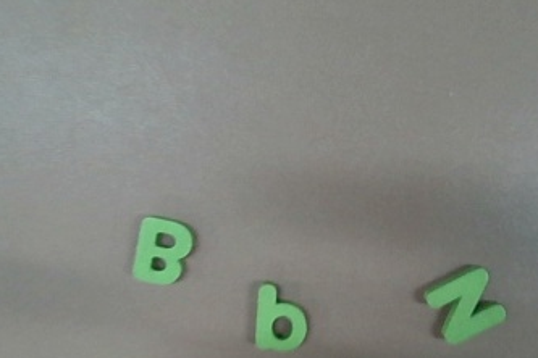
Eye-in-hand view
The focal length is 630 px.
Q1. will need to grip the small green letter seen at x=165, y=239, how wide is it
[a] 2 inches
[b] 1 inch
A1. [b] 1 inch

Q2. From where this photo was taken, how far away is the small green letter seen at x=165, y=239?
[a] 32 inches
[b] 12 inches
[c] 52 inches
[d] 20 inches
A2. [b] 12 inches

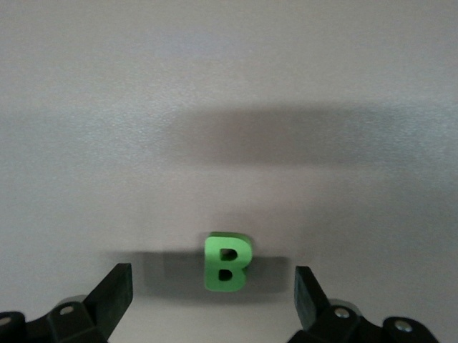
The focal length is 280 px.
Q3. From where this photo was taken, how far away is the small green letter?
[a] 9 inches
[b] 6 inches
[c] 4 inches
A3. [b] 6 inches

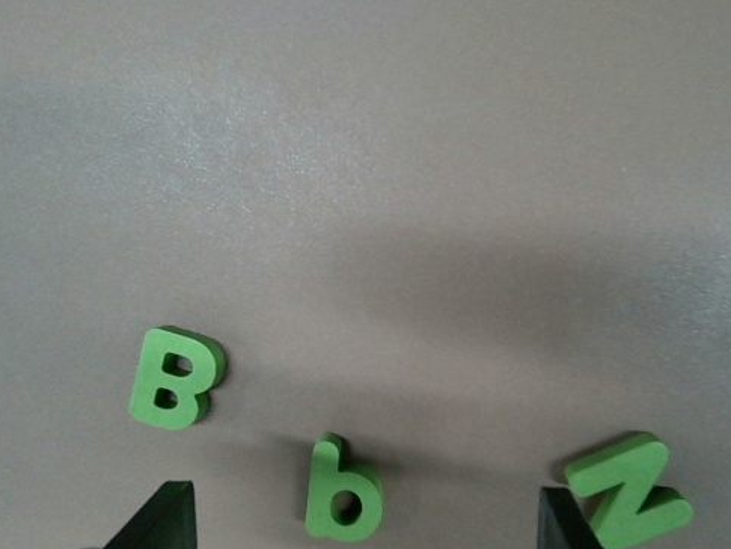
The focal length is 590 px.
Q4. From where this photo was taken, how far away is the small green letter seen at x=169, y=392?
[a] 8 inches
[b] 3 inches
[c] 5 inches
A4. [a] 8 inches

